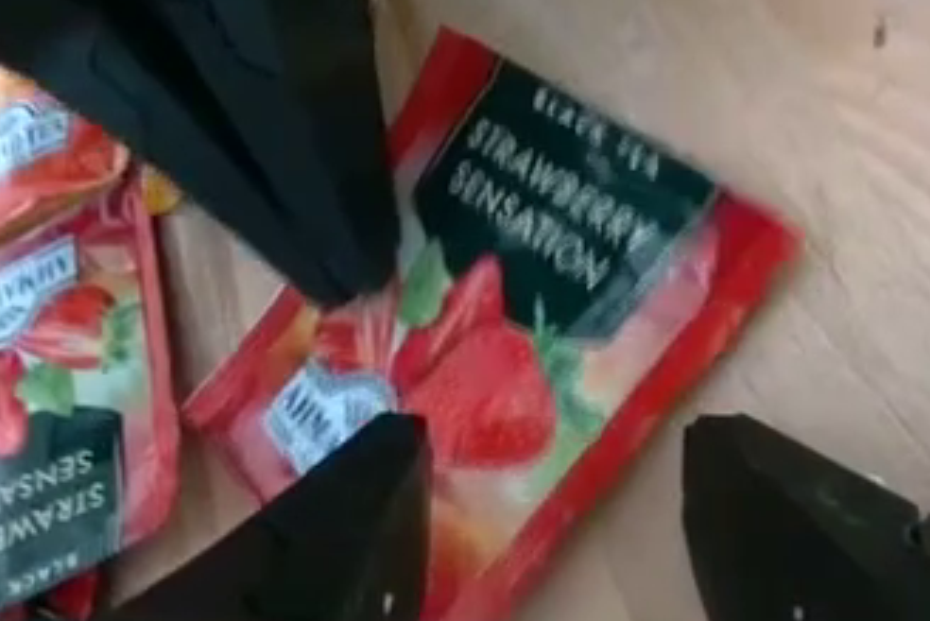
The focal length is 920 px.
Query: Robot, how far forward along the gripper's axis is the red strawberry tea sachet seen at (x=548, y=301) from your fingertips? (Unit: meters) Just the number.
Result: 0.009
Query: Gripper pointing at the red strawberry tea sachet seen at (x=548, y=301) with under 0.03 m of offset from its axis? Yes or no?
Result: yes
